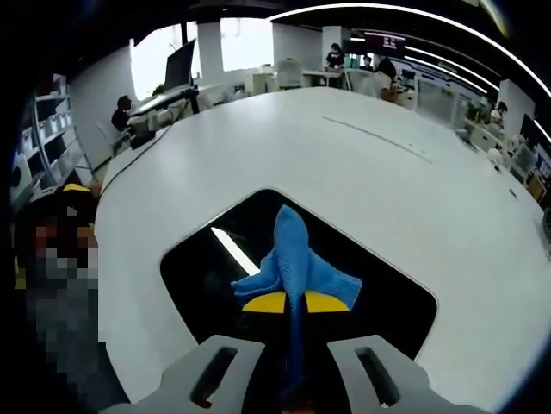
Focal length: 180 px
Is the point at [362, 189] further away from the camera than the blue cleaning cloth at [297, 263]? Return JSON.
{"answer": true}
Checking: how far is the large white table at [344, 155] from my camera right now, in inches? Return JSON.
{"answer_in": 11.0}
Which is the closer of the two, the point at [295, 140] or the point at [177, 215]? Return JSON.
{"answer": "point at [177, 215]"}
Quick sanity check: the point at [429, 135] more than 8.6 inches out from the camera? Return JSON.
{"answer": true}
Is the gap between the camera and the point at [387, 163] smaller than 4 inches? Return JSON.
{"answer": false}
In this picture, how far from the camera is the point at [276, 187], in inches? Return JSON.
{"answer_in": 8.8}
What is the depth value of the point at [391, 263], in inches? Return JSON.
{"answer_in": 5.5}
